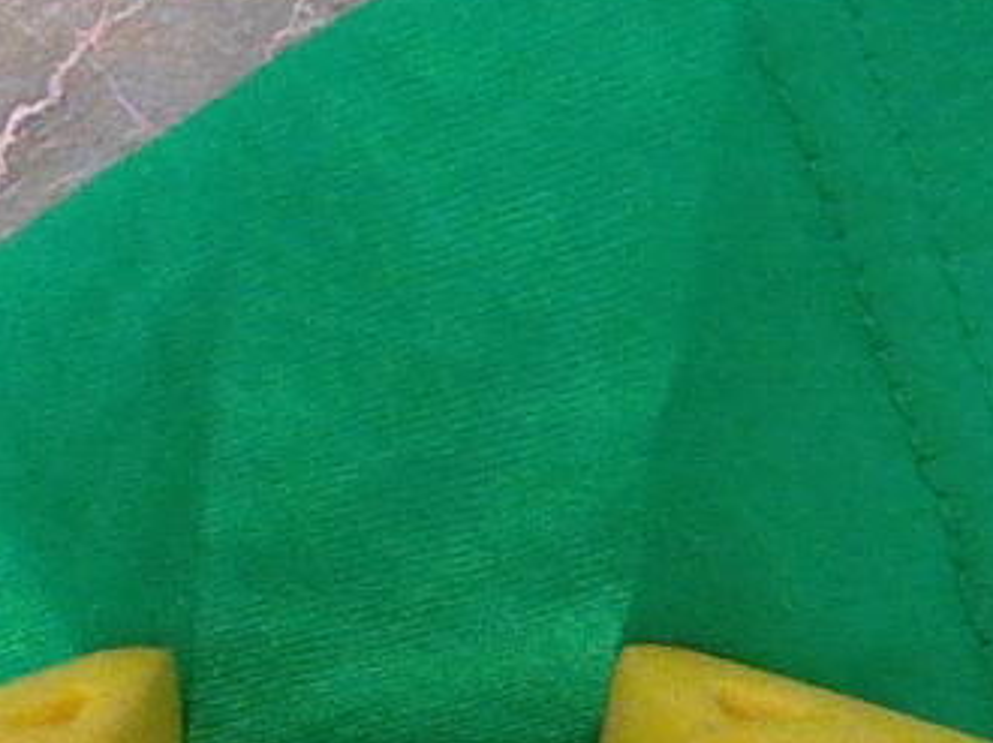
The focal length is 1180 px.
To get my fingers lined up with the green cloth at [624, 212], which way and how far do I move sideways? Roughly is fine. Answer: right by 0.02 m
